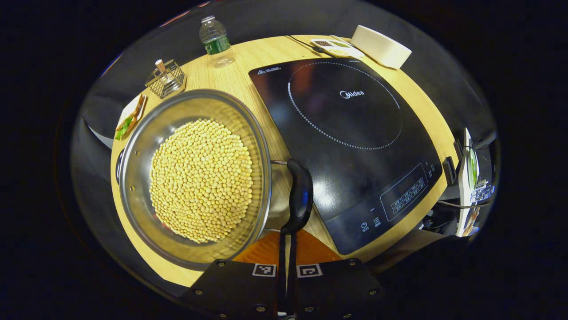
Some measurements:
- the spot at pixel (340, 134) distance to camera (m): 0.16
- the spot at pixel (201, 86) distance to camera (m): 0.25
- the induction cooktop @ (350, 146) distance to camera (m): 0.16
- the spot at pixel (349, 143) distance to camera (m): 0.16
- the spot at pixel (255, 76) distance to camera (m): 0.19
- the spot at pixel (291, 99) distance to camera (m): 0.18
